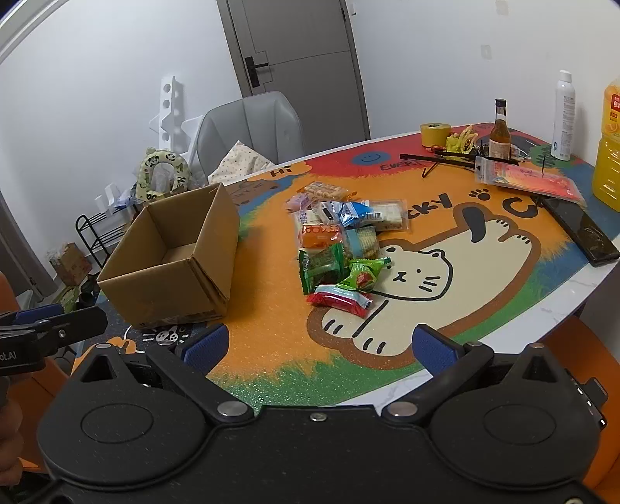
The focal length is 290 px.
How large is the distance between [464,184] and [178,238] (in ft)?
1.764

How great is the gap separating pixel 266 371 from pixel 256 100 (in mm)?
1211

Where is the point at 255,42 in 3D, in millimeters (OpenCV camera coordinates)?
(-429, -1468, 1571)

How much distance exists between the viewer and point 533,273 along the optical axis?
0.291 metres

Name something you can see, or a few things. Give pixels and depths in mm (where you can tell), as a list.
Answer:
- dark phone (580, 233)
- red packet (340, 301): 311 mm

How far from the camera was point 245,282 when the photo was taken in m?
0.389

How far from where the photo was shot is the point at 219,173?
1.141 metres

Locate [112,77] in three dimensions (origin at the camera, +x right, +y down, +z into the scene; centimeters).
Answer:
(-147.5, -127.5, 137.8)

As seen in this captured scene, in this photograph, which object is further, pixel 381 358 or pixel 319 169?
pixel 319 169

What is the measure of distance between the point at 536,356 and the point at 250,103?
4.423 feet

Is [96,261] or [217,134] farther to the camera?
[96,261]

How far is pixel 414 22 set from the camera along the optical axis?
3.207 feet

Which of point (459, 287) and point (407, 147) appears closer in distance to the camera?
point (459, 287)

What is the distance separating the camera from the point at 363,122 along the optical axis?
2.106 metres

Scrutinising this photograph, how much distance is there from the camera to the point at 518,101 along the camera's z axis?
67.8 centimetres

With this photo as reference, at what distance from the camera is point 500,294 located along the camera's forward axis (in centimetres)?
28.2

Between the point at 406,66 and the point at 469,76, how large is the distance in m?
0.507

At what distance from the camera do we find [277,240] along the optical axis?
455mm
